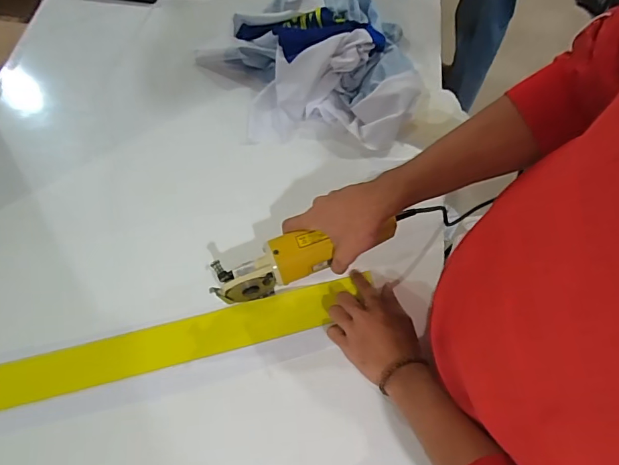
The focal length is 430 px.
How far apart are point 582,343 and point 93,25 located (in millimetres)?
942

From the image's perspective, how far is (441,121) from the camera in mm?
720

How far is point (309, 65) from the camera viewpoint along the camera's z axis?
727 mm

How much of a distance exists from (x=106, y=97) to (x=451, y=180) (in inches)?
23.91

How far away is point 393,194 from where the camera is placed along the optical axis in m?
0.481

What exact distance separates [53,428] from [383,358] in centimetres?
40.6

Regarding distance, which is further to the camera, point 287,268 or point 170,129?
point 170,129

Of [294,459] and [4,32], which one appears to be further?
[4,32]

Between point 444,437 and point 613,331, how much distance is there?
0.244 metres

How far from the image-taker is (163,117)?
754 millimetres

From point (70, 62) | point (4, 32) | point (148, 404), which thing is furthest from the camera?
point (4, 32)

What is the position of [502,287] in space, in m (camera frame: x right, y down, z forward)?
(0.148, 0.043, 0.340)

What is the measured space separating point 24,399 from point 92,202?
30.0cm

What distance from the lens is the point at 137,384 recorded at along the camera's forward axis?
0.516 meters

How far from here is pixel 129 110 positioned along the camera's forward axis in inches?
29.15

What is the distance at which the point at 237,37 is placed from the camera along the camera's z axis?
2.681ft

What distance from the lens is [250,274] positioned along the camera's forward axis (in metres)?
0.526

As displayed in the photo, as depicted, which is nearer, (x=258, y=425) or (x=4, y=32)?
(x=258, y=425)

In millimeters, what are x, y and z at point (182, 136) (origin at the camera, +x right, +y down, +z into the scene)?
(-216, -161, 734)

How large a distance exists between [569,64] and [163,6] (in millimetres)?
763

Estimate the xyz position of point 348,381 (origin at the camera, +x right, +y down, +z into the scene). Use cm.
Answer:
(5.0, 19.3, 54.9)

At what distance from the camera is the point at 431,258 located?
63.0 cm

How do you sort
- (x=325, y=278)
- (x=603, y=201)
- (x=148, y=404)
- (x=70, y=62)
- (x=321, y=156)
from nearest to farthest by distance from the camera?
(x=603, y=201) < (x=148, y=404) < (x=325, y=278) < (x=321, y=156) < (x=70, y=62)
